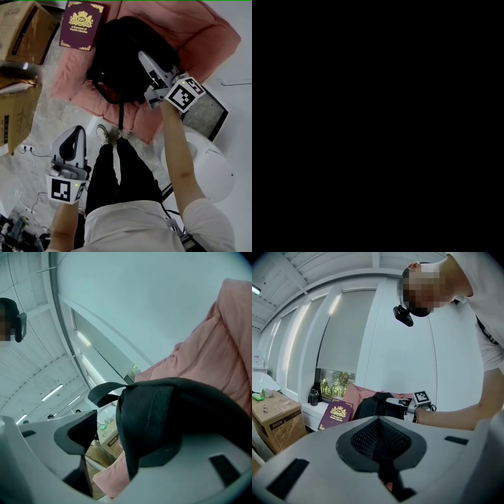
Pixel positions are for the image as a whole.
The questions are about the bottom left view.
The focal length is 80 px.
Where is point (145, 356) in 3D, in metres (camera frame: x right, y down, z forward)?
(0.121, -0.130, 0.448)

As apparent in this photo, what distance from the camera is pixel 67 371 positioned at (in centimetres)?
293.0

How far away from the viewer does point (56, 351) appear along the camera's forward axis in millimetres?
1755

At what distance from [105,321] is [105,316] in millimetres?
38

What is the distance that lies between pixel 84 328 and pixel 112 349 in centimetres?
81.1

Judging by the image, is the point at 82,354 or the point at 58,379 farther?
the point at 58,379

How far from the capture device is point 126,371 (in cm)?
115.9

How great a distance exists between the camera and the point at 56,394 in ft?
9.750

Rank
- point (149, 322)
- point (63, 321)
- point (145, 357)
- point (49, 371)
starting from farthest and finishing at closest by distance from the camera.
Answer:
point (49, 371), point (63, 321), point (145, 357), point (149, 322)

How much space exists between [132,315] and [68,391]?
4964mm

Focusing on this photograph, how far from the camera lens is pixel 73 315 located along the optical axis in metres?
1.070

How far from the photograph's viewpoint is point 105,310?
0.394 meters

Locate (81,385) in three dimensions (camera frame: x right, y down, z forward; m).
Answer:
(-2.734, 0.495, 4.220)

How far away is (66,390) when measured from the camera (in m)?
3.509

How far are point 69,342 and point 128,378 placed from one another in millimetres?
2183

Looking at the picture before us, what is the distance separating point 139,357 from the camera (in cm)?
46.1

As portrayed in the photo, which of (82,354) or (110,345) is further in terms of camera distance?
(82,354)

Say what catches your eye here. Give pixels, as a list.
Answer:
- padded strap (156, 415)
